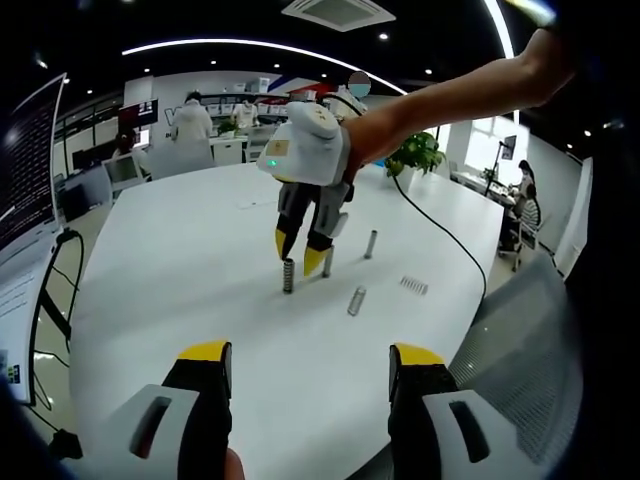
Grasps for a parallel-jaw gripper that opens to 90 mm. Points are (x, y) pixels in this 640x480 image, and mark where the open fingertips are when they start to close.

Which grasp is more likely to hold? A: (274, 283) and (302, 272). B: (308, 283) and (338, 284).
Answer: A

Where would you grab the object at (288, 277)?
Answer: [[274, 277], [303, 277]]

